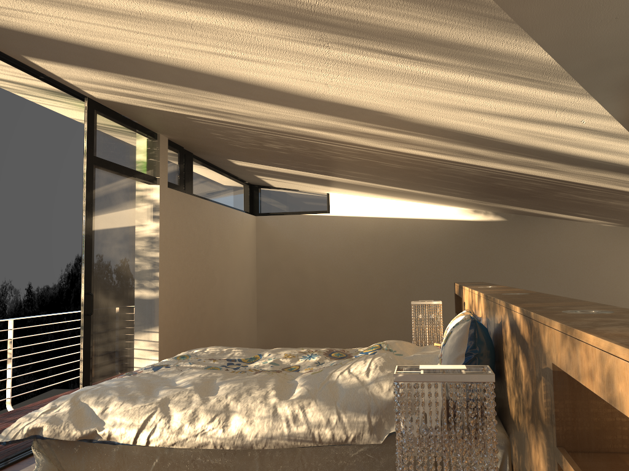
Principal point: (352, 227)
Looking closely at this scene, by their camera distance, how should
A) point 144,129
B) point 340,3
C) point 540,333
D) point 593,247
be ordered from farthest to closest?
point 593,247 → point 144,129 → point 340,3 → point 540,333

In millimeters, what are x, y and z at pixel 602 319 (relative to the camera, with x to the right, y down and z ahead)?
(620, 228, 1349)

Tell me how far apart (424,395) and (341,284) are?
6.56m

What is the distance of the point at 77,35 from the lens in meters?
2.82

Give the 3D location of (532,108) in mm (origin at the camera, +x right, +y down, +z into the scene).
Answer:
(1005, -661, 3022)

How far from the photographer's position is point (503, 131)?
3.55 metres

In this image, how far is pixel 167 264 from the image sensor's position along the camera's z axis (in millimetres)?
5253

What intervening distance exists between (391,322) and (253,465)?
18.4 feet

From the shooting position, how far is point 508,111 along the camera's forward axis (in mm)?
3122

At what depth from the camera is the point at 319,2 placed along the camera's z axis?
210 cm

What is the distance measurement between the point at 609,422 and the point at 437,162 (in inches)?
142

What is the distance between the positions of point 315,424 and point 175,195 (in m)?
3.86

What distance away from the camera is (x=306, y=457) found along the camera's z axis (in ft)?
7.16

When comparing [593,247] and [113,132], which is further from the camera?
[593,247]

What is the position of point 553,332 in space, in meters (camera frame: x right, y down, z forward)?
(0.50, 0.26, 1.35)

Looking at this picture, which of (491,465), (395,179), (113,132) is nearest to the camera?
(491,465)

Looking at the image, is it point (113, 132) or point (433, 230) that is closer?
point (113, 132)

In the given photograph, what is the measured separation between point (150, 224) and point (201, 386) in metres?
2.89

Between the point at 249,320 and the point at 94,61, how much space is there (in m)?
4.99

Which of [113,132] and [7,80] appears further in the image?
[113,132]

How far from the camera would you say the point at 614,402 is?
92 centimetres

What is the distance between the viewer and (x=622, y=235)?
739 centimetres

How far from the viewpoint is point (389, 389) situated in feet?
7.25
